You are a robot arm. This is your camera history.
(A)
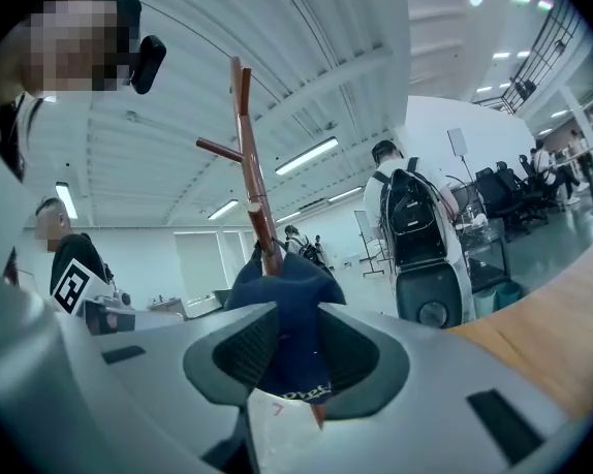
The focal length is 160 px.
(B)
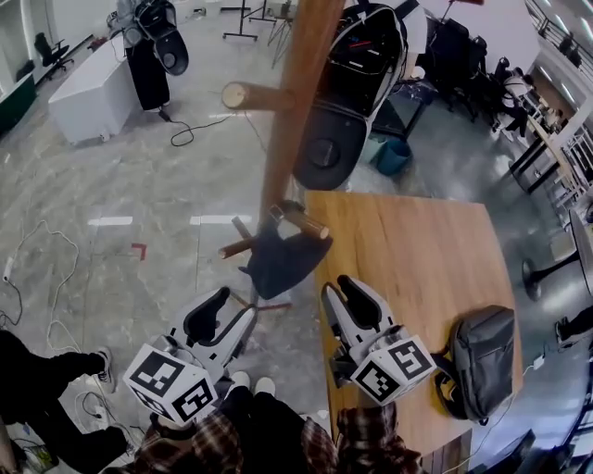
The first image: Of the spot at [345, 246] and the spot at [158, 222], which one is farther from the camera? The spot at [345, 246].
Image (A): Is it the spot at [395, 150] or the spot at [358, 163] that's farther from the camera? The spot at [358, 163].
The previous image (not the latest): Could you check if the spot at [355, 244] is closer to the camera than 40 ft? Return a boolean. True
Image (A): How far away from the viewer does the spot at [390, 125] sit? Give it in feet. 8.0 ft.
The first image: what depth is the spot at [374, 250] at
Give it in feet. 19.8 ft.
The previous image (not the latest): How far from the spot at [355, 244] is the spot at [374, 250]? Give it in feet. 2.7 ft.
